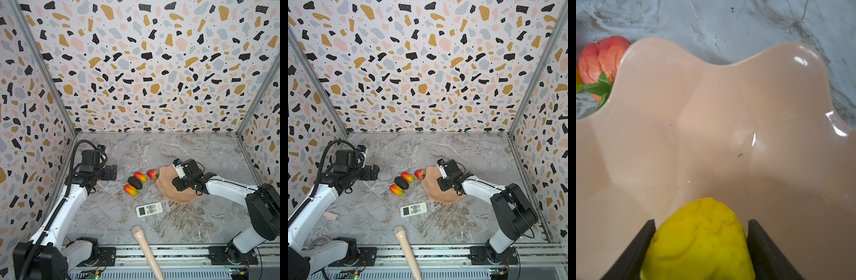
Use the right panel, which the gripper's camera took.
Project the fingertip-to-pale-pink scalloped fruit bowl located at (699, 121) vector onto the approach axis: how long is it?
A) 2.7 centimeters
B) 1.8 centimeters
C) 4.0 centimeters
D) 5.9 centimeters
D) 5.9 centimeters
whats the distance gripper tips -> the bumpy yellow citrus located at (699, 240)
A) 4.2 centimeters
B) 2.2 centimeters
B) 2.2 centimeters
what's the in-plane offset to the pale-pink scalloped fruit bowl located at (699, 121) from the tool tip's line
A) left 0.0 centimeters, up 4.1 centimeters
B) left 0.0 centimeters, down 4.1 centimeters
A) left 0.0 centimeters, up 4.1 centimeters
